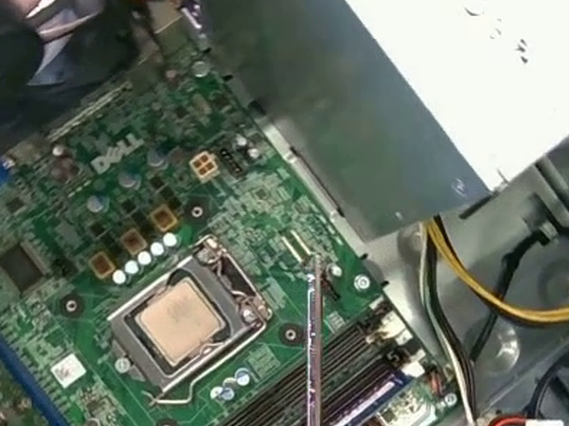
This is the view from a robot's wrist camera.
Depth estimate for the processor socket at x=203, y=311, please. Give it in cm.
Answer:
Close to 27.0 centimetres.
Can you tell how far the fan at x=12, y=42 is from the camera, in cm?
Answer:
17.1 centimetres, roughly.
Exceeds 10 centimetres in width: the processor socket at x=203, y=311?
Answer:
No.
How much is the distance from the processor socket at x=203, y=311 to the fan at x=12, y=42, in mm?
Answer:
Estimated: 139 millimetres.
